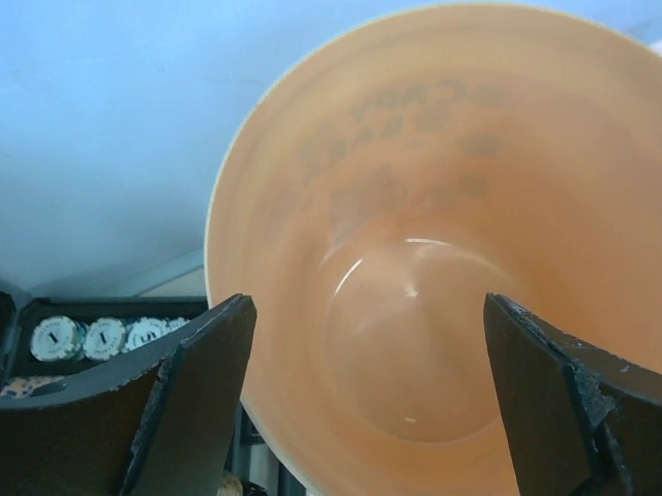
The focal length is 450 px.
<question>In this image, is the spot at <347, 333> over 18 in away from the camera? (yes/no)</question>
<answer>no</answer>
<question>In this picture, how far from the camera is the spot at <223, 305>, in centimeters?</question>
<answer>13.3 cm</answer>
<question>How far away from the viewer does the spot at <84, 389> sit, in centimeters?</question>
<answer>7.5 cm</answer>
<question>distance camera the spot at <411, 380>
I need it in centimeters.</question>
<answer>31.9 cm</answer>
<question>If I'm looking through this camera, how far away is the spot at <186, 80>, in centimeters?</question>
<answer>30.8 cm</answer>
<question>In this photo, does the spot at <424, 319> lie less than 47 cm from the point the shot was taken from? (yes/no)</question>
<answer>yes</answer>
